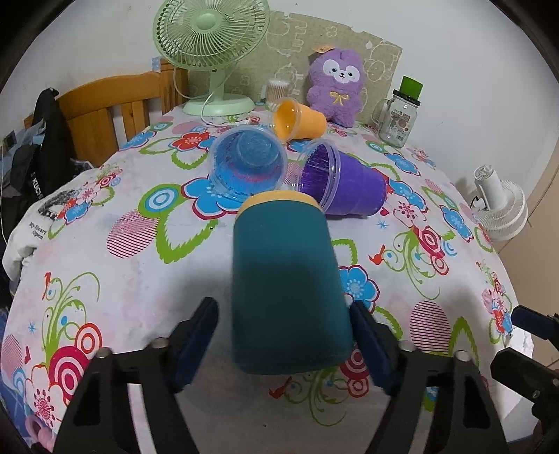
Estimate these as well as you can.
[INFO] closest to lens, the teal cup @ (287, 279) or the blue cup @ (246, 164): teal cup
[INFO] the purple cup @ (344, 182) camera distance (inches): 6.6
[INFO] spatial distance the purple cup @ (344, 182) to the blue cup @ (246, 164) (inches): 4.6
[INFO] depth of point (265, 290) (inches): 3.9
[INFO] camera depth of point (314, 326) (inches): 3.5
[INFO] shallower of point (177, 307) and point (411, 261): point (177, 307)
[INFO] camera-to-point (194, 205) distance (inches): 7.9
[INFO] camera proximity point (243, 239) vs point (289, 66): point (243, 239)
